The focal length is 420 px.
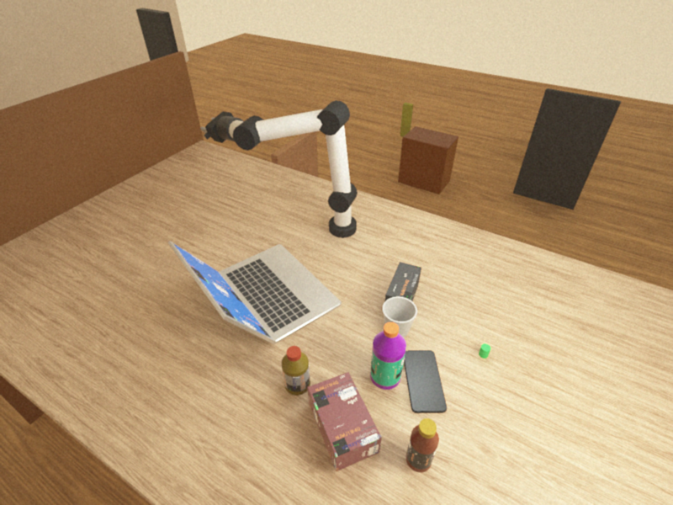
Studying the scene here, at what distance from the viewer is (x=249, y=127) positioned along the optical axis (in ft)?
3.614

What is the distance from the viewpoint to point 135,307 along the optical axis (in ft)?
3.653

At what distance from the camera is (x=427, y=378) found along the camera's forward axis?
3.075 feet

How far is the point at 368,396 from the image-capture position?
914mm

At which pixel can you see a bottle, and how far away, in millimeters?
[388, 357], 848 millimeters

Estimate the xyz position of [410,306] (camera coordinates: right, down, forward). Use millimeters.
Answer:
(183, 133, 1027)

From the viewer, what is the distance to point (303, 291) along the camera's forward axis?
1.138 m

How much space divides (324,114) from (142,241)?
27.84 inches

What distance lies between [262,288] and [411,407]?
1.653ft

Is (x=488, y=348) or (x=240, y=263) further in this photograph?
(x=240, y=263)

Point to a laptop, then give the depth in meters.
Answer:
(263, 292), 1.135 meters

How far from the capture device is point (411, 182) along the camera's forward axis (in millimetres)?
2886

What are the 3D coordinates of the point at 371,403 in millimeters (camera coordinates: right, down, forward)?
(75, 326, 901)

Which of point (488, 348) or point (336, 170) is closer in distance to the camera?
point (488, 348)

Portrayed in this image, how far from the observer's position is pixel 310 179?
1.605m

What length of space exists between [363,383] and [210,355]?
14.55 inches

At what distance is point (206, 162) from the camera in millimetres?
1716

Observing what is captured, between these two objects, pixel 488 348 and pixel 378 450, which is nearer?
pixel 378 450

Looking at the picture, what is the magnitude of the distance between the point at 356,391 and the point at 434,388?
18.9cm

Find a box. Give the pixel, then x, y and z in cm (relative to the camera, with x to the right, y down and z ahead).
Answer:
(404, 282), at (17.6, 7.8, 108.6)
